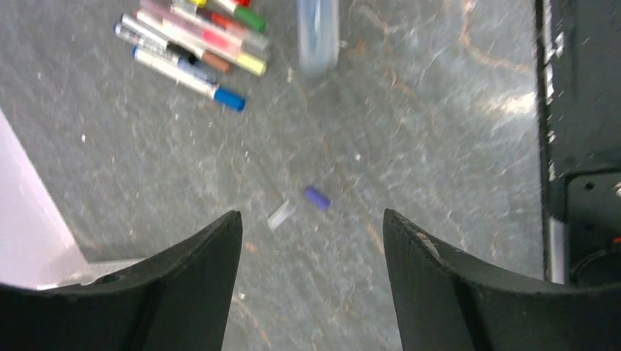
side offset the stubby dark-blue plastic pen cap @ (225, 96) ... left by 9 cm
depth to the stubby dark-blue plastic pen cap @ (225, 96) ... 34 cm
